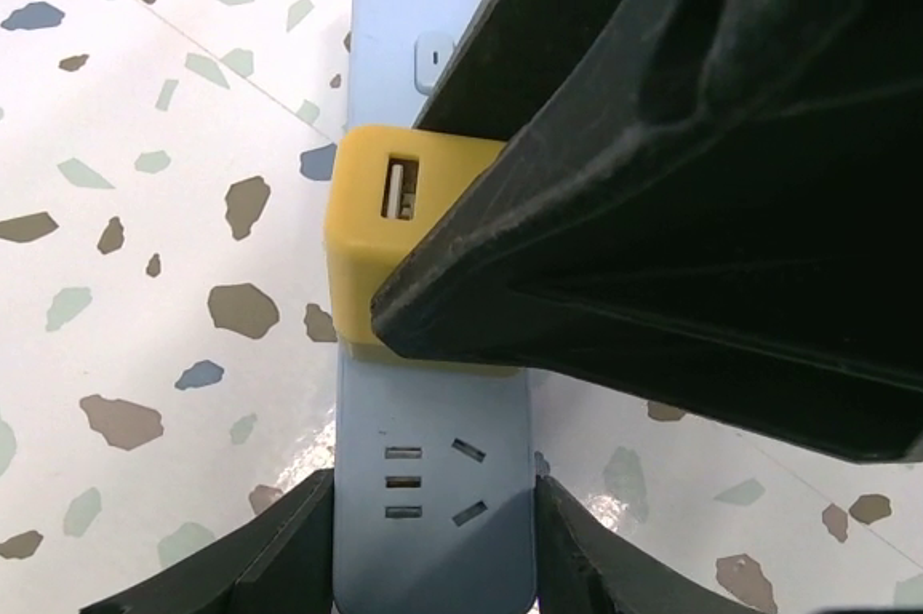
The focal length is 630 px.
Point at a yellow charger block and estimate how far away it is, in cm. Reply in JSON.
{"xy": [399, 178], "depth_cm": 9.9}
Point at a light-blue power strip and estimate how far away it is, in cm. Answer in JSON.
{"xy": [437, 550], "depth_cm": 12.8}
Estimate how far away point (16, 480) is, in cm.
14.7
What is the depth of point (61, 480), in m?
0.149
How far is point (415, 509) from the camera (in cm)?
13.0
